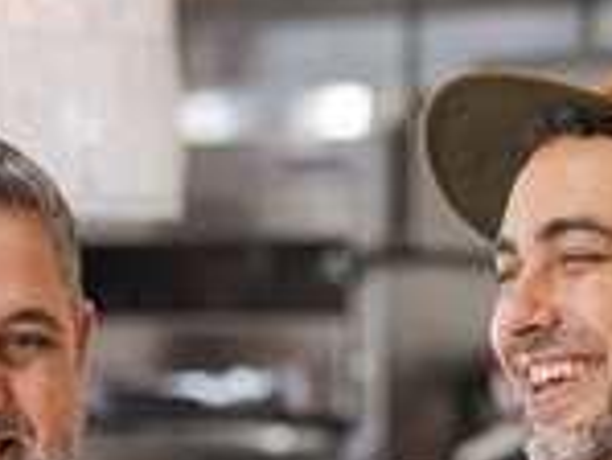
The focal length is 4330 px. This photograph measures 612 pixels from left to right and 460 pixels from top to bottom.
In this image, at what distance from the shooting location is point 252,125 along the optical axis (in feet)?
23.8

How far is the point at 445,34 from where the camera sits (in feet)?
24.7

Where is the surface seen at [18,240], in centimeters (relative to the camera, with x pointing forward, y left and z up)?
(290, 19, -1)

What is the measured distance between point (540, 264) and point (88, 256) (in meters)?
4.67

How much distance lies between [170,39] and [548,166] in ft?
4.31

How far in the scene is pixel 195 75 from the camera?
7986mm

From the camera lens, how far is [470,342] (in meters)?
7.17

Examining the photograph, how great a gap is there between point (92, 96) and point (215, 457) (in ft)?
11.0

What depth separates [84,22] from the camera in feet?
13.2

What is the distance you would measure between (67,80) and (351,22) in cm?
376

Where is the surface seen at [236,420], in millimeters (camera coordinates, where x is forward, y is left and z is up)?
(7124, 115, -314)

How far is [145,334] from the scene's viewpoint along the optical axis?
7328 mm

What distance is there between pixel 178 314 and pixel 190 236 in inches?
5.4

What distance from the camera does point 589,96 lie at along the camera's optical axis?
2808 mm

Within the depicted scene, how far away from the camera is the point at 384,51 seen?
770 centimetres

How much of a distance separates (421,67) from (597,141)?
472cm

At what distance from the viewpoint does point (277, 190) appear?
281 inches

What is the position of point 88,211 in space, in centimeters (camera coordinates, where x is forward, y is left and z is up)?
(399, 20, 2)
